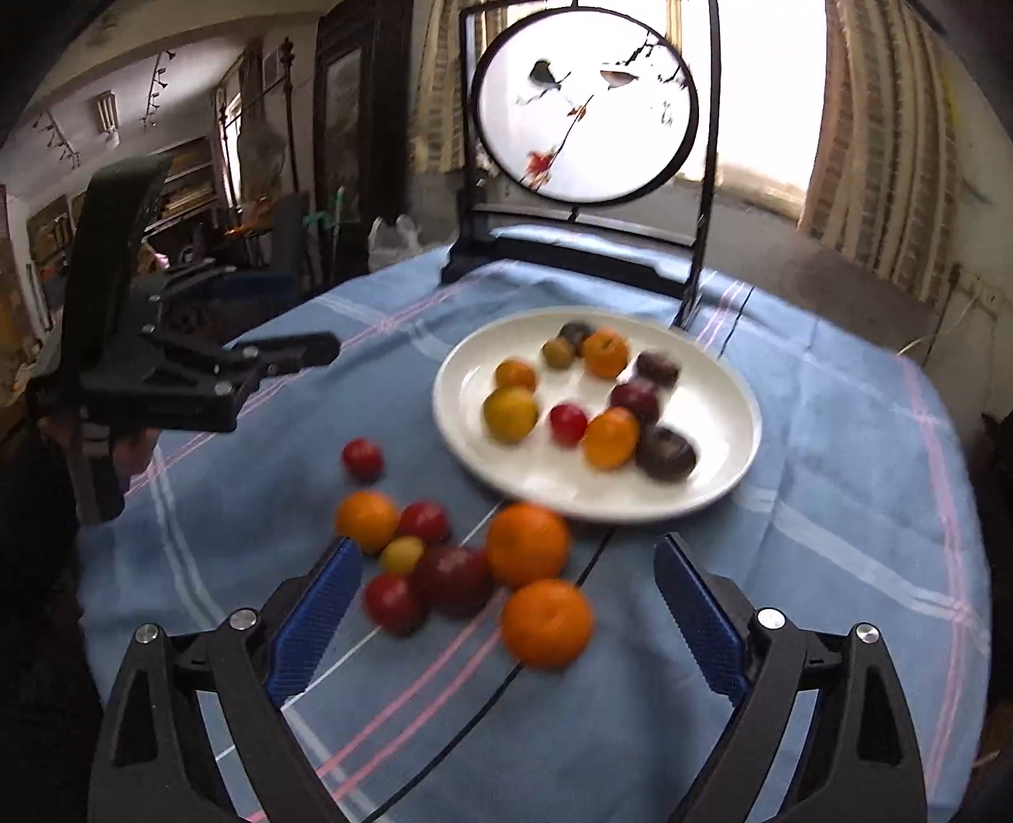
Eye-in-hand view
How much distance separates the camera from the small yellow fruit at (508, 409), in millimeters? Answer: Depth: 262 millimeters.
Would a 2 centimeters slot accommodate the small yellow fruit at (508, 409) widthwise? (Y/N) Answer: N
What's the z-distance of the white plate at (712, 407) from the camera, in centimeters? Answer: The white plate at (712, 407) sits about 30.1 centimeters away.
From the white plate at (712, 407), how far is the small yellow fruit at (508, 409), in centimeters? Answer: I get 17.8 centimeters.
